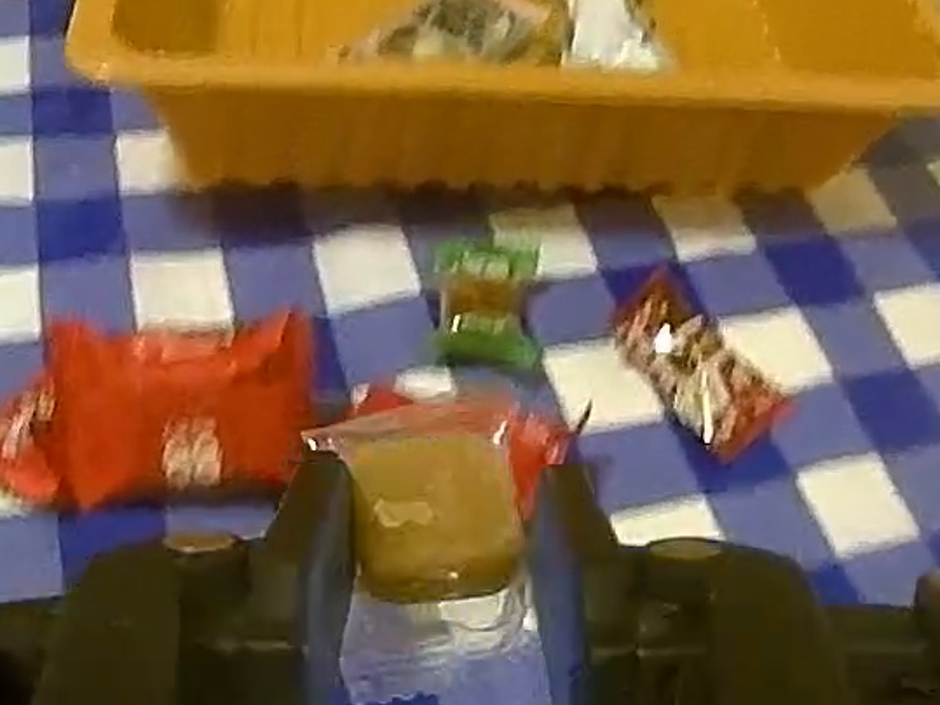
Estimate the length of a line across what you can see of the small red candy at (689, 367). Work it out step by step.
Actual size ≈ 5.3 cm
Endpoints: (625, 302), (759, 439)
Size in pixels = √((759 − 625)² + (439 − 302)²) = 192 px
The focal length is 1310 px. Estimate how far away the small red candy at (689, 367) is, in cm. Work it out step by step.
Distance from the camera = focal length × actual size ÷ size in pixels = 1310 × 5.3 ÷ 192 = 36.2 cm
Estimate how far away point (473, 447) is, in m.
0.15
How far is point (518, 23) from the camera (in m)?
0.43
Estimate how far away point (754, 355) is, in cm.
36.5
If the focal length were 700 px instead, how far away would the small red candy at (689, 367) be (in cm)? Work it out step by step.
Distance from the camera = focal length × actual size ÷ size in pixels = 700 × 5.3 ÷ 192 = 19.3 cm
